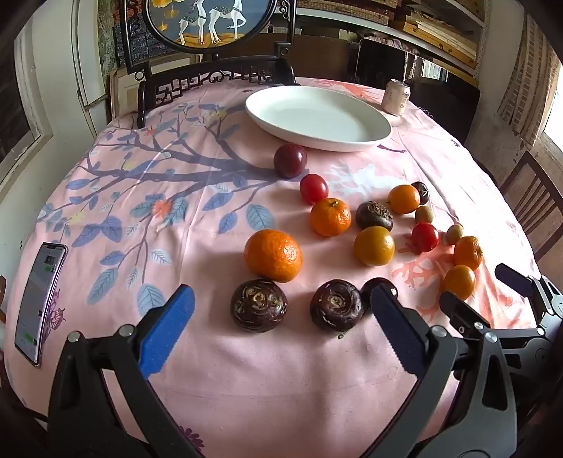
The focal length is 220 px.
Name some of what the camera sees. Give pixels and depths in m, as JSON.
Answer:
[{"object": "white plate", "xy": [317, 118], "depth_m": 0.364}, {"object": "worktop", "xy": [246, 370], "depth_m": 0.126}]

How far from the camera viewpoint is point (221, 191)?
23.4 cm

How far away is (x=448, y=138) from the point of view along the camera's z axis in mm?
393

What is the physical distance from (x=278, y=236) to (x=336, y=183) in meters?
0.14

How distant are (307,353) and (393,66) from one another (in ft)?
10.27

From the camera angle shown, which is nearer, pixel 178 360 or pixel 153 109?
pixel 178 360

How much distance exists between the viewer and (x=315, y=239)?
0.665 ft

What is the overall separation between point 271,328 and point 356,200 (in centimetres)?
17.1

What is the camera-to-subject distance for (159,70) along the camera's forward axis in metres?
0.87

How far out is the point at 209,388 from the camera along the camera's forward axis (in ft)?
0.37

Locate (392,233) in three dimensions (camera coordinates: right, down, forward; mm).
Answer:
(120, 11, 213)

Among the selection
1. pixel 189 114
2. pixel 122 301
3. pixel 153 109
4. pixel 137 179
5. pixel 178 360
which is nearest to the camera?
pixel 178 360

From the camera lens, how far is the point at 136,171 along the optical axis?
257 mm

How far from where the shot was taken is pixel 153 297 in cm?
15.2

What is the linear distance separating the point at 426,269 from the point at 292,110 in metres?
0.35

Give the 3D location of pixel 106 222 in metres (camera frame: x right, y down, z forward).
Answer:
(-0.209, -0.001, 0.196)

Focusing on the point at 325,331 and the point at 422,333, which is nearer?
the point at 422,333

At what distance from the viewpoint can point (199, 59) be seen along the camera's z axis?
0.87 metres
